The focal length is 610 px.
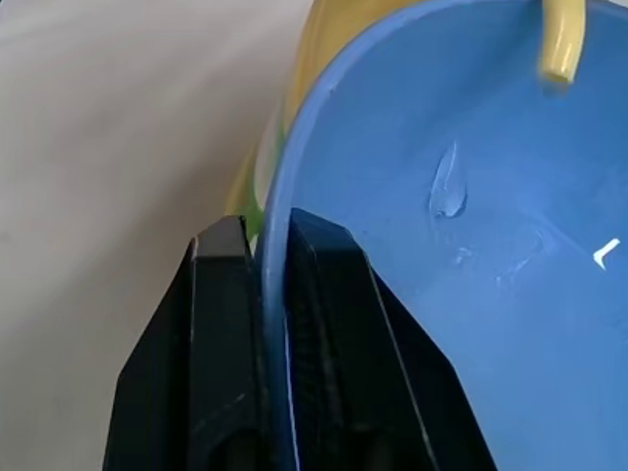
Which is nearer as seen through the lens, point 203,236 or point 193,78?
point 203,236

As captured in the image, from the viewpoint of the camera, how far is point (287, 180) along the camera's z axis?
0.268 ft

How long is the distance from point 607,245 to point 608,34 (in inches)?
2.10

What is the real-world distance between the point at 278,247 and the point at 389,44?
41mm

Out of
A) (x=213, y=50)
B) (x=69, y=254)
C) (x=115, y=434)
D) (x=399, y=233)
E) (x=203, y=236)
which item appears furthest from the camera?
(x=213, y=50)

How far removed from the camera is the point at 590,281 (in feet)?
0.505

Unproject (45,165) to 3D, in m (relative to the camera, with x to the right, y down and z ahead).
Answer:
(-0.134, -0.035, 0.291)

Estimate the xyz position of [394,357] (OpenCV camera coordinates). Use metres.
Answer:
(0.008, 0.013, 0.068)

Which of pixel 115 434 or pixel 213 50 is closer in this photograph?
pixel 115 434

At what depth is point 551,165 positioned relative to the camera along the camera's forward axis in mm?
147

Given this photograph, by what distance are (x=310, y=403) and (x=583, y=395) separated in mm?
98

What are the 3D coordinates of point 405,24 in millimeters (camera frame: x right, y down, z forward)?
(14, -34, 97)

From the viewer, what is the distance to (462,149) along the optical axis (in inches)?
5.44

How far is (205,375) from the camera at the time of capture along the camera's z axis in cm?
6.3

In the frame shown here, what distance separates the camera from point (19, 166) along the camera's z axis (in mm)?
286

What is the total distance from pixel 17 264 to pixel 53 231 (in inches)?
0.87

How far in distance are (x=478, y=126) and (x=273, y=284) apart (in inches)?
3.00

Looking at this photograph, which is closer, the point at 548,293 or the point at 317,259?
the point at 317,259

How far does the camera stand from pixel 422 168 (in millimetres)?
136

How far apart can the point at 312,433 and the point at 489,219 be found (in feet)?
0.299

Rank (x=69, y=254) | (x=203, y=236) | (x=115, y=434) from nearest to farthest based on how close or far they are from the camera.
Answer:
1. (x=115, y=434)
2. (x=203, y=236)
3. (x=69, y=254)

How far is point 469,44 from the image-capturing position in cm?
11.4

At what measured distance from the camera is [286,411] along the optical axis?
0.074 m
